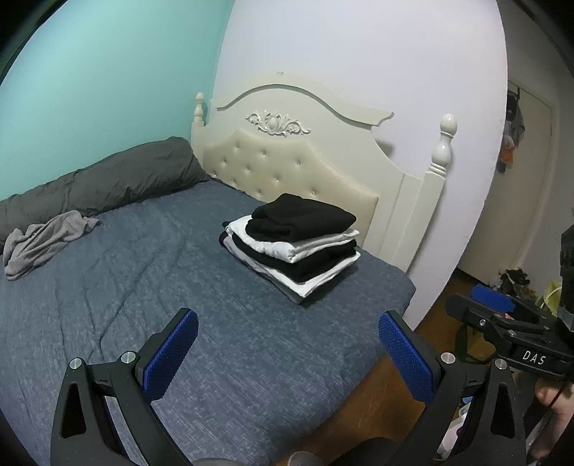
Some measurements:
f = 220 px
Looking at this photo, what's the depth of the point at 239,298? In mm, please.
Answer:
566 mm.
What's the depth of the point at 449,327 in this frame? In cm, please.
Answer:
114.7 cm.
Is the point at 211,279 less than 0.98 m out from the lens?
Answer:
Yes.
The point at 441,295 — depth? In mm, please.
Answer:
1436 mm.
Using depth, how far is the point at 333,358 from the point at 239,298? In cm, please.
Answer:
28.7 cm.
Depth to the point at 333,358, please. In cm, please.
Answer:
42.2 cm.
